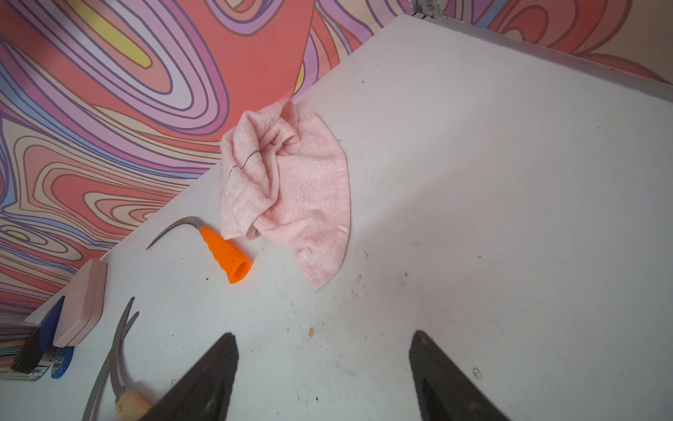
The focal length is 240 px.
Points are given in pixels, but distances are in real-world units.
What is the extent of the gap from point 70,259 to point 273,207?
2.102 ft

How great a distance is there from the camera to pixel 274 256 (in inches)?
11.24

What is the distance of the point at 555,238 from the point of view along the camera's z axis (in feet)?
0.531

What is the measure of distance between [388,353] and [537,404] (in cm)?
8.5

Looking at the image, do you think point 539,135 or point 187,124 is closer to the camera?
point 539,135

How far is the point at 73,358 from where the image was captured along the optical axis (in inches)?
15.76

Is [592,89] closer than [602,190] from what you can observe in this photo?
No

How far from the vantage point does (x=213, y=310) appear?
0.291 metres

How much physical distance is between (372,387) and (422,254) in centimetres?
10.3

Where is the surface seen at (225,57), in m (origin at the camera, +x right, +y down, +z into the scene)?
(-0.174, -0.251, 0.413)

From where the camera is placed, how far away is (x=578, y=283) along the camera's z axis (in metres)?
0.146

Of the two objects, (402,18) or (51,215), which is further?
(51,215)

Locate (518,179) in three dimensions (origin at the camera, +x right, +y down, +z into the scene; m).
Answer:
(0.158, -0.023, 0.192)

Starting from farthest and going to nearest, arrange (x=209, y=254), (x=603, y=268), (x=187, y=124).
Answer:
(x=187, y=124) → (x=209, y=254) → (x=603, y=268)

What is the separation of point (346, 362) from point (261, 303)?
11.4 cm

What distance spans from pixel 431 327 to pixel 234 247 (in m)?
0.243

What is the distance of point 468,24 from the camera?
0.384 meters

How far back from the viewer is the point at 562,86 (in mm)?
210

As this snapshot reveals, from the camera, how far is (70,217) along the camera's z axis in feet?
1.701

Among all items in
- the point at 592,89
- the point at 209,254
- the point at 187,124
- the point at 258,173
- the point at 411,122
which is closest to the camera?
the point at 592,89

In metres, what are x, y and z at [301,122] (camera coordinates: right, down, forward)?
(-0.039, -0.136, 0.392)

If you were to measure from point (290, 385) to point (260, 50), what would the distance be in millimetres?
468

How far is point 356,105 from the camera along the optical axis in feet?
1.149
